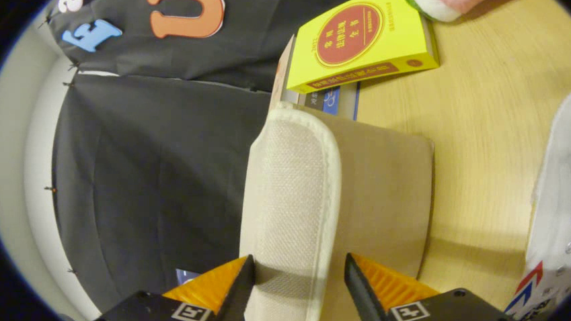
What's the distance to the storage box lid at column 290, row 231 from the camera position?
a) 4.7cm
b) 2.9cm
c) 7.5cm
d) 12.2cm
d) 12.2cm
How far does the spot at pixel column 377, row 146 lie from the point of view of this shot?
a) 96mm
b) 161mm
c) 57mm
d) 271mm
b) 161mm
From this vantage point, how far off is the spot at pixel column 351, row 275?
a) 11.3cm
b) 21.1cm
a) 11.3cm
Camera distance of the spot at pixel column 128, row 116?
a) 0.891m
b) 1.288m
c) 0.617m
a) 0.891m
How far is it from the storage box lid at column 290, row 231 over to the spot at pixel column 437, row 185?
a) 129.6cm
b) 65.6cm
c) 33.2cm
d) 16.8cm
d) 16.8cm
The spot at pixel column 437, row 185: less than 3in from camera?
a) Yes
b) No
b) No
